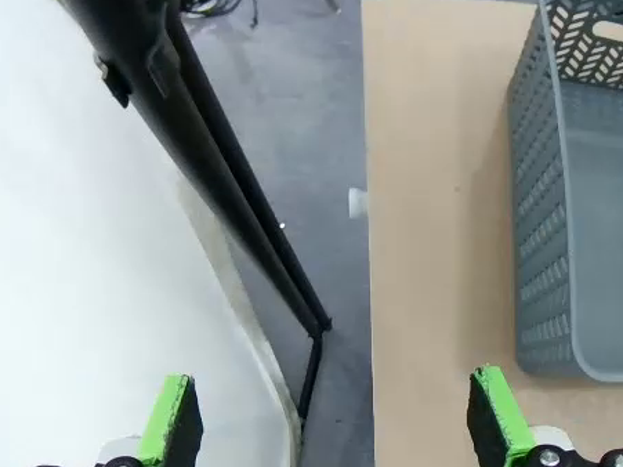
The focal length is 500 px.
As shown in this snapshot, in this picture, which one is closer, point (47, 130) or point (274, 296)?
point (47, 130)

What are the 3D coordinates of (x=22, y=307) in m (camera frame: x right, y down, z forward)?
(-0.251, 0.062, 0.381)

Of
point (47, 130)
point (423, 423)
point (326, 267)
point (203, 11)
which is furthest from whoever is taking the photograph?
point (203, 11)

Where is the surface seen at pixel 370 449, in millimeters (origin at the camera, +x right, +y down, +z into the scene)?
(141, 544, 1175)

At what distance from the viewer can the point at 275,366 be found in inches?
48.22

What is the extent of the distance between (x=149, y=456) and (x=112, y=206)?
28.83 inches

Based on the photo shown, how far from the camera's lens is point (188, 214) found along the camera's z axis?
135.5 centimetres

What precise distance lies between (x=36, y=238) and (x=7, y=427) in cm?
22.8

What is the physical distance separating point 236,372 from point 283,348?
0.324 meters

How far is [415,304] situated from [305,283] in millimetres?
334

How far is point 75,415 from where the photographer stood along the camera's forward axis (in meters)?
0.382

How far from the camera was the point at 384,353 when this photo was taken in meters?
0.375

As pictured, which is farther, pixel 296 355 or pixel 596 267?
pixel 296 355

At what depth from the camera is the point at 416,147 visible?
0.426 m

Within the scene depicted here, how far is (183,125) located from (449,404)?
27.7 cm

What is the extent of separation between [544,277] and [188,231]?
3.499 ft

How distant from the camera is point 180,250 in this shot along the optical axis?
108.0 centimetres

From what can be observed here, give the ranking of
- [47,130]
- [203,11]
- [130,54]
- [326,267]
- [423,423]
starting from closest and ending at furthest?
[130,54] → [423,423] → [47,130] → [326,267] → [203,11]

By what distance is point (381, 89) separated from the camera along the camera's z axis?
1.467ft

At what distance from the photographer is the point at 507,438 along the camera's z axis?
9.8 centimetres

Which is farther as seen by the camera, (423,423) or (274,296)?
(274,296)

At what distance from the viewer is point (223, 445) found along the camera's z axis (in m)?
0.702

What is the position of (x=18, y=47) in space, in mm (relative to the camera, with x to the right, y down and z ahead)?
(-454, -281, 640)
